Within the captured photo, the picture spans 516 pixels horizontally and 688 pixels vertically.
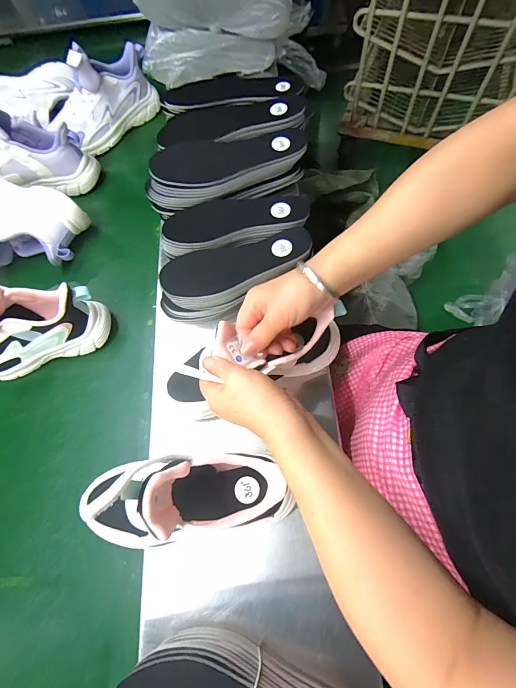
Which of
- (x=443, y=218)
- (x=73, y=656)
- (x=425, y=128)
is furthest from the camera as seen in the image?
(x=425, y=128)

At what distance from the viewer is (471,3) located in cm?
101.2

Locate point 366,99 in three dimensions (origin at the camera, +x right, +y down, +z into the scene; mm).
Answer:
(463, -1041, 1374)

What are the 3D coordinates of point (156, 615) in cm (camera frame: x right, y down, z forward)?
(-10.6, 28.5, 33.8)

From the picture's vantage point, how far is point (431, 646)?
18.0 centimetres

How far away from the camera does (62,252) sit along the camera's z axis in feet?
1.75

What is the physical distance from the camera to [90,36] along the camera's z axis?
944 millimetres

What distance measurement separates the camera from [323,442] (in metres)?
0.26

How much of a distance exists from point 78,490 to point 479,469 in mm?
442

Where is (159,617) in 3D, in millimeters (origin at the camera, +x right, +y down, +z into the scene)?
(-104, 287, 338)

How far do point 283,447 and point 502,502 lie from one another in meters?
0.14

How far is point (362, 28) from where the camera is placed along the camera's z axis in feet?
3.83

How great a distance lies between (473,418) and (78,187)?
71.2 cm

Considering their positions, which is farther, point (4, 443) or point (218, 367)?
point (4, 443)

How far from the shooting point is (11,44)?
95.5 centimetres

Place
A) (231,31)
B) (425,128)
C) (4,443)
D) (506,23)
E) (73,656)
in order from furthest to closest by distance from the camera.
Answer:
(425,128) → (506,23) → (231,31) → (4,443) → (73,656)

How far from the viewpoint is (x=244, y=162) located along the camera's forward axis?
494mm

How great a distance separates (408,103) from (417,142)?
0.15 metres

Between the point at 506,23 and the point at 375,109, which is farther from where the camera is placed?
the point at 375,109

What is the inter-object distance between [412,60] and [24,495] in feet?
5.62

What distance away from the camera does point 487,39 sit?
109.4 cm

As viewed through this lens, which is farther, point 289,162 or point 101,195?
point 101,195

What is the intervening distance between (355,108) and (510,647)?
1.75 m
